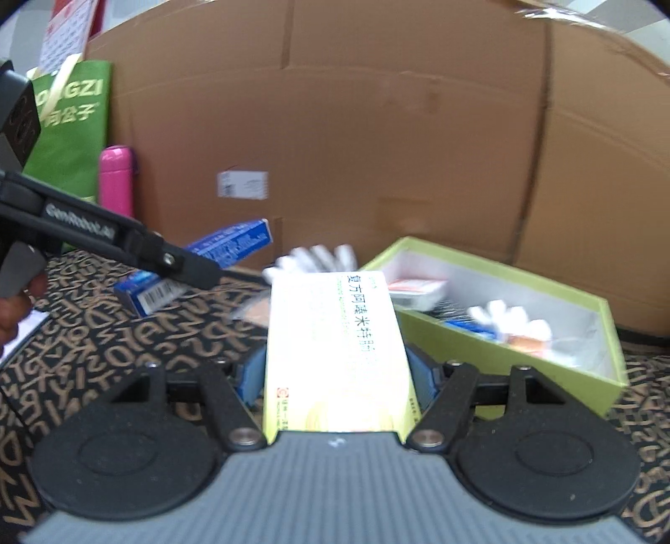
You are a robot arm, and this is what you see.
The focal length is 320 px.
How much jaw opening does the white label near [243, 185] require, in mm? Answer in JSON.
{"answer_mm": 42}
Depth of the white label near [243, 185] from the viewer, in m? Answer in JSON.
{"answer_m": 0.434}
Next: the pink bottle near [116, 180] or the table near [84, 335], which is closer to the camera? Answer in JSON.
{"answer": "table"}
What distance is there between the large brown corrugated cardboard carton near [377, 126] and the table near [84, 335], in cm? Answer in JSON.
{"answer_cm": 44.3}
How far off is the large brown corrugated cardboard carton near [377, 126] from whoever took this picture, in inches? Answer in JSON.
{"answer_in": 14.2}
